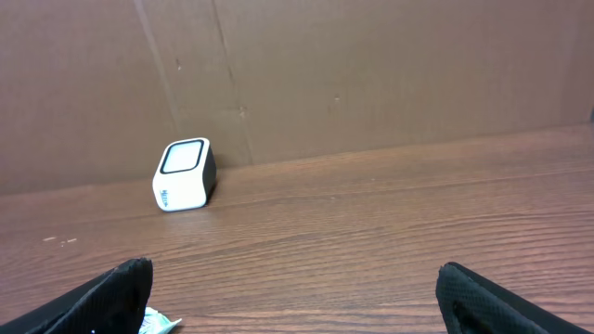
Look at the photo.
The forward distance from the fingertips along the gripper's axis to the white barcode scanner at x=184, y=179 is 38 centimeters.
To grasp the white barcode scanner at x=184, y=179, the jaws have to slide left.
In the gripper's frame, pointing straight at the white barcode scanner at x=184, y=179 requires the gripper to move down.
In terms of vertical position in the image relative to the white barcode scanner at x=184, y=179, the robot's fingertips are further down.
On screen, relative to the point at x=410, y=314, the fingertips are higher.
